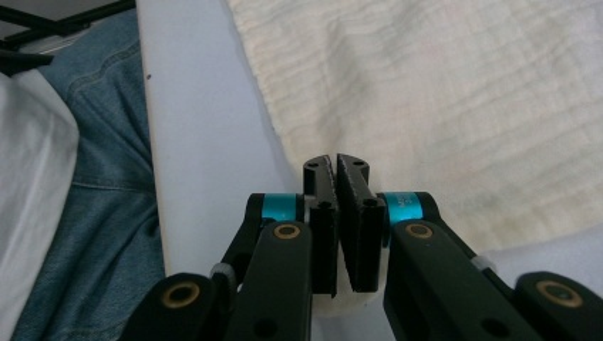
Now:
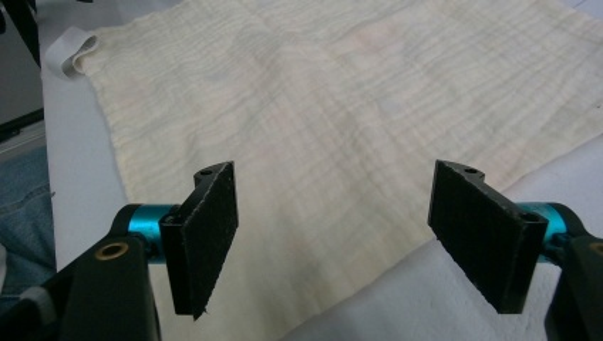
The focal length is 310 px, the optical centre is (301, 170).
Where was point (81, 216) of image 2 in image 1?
[196, 101]
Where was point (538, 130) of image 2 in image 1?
out of view
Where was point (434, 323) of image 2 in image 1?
out of view
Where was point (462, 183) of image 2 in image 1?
on the gripper
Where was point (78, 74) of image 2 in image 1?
out of view
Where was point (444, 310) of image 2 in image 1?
out of view
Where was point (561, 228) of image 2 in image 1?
on the gripper
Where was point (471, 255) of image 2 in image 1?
on the gripper
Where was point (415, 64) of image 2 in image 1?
out of view
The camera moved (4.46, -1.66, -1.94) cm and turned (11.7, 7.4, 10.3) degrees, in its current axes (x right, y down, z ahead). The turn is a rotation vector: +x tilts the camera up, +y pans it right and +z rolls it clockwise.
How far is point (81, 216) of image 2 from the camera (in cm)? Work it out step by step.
In image 1: (196, 101)
Lens distortion: small
With the camera's turn undone = (196, 101) rotated by (-11.7, -7.4, -10.3) degrees = (146, 187)
Disparity in x = 146 - 81 = 65 px
Pixels from centre = 146 - 301 = -155 px
Depth = (focal length * move right - pixels from centre * move ahead) / disparity = (310 * 4.46 - (-155) * (-1.94)) / 65 = (1382.6 - 300.7) / 65 = 1081.9 / 65 = 16.6 cm
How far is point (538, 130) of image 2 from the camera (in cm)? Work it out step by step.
In image 1: out of view, so can't triangulate
Depth: about 15.1 cm
